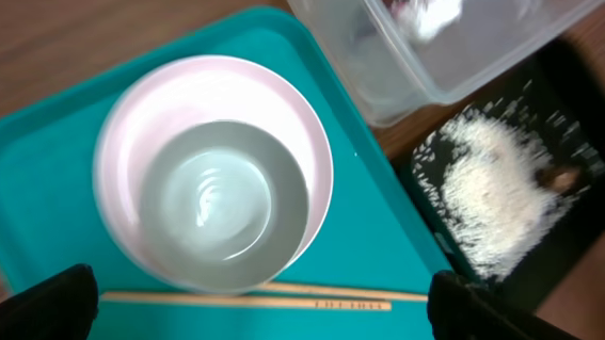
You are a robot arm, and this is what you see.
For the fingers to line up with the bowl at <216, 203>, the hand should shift 4.0 cm left.
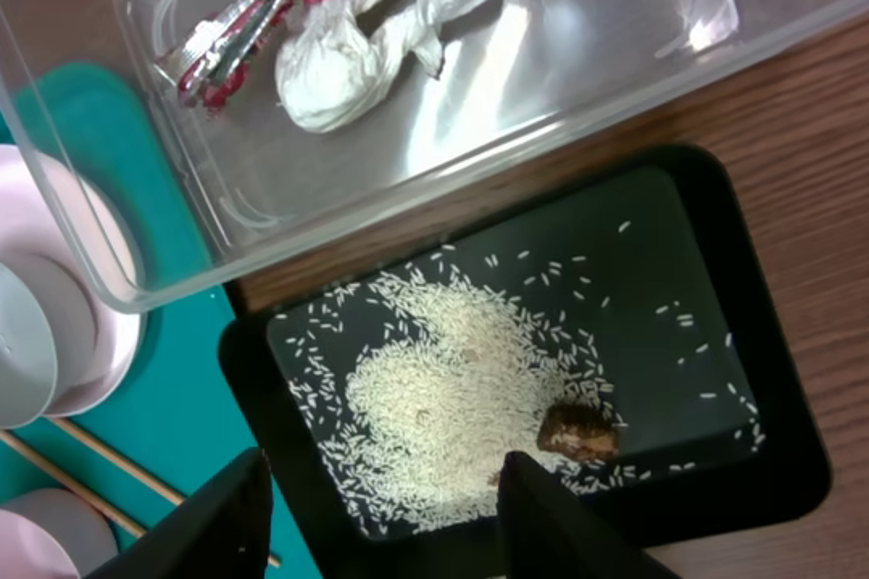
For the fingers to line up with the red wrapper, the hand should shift 7.1 cm left.
